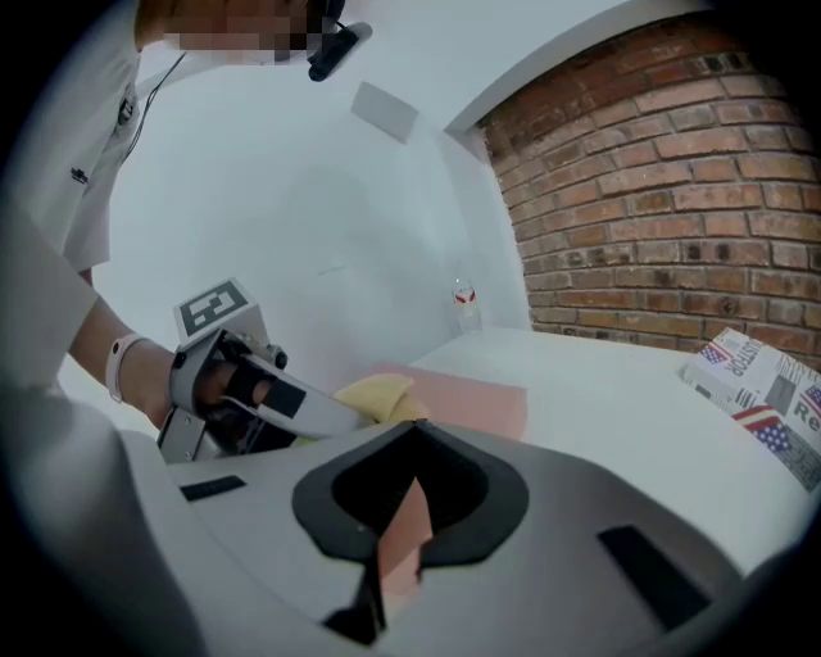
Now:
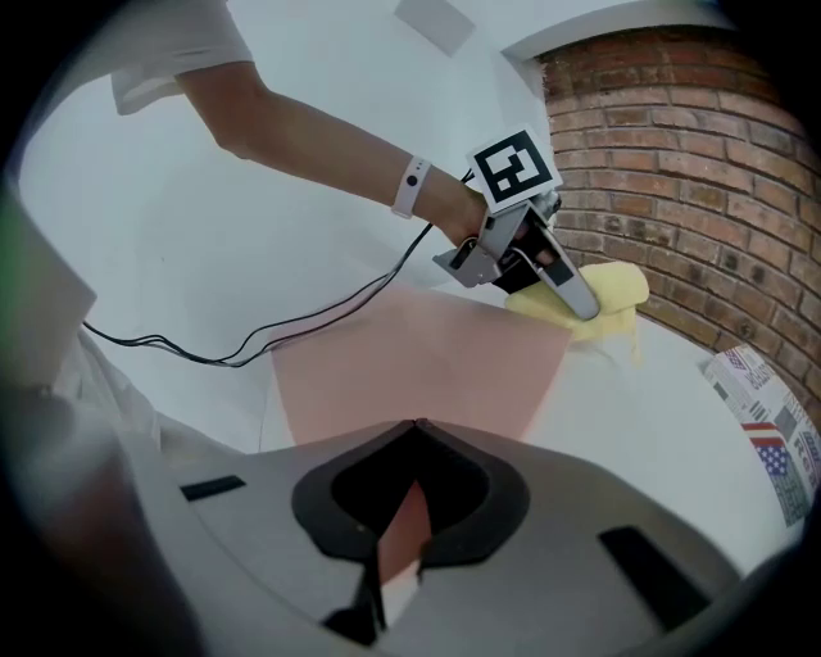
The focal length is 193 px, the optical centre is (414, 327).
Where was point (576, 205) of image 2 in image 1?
[538, 251]
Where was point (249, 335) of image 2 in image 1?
hidden
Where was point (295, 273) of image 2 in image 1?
[303, 360]
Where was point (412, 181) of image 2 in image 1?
moved
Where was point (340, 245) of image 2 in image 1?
[339, 332]
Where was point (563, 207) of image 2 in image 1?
[527, 255]
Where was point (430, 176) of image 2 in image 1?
moved
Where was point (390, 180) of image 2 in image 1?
moved
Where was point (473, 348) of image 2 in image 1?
[442, 419]
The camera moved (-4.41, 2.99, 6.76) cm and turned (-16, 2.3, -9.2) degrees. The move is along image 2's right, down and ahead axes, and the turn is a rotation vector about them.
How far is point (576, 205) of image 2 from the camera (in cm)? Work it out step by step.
Match in image 1: (538, 251)
Lens distortion: too large to triangulate
Depth by eye ~ 40.6 cm
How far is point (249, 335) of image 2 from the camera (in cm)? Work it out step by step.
Match in image 1: hidden, so can't triangulate
Depth by eye ~ 38.9 cm
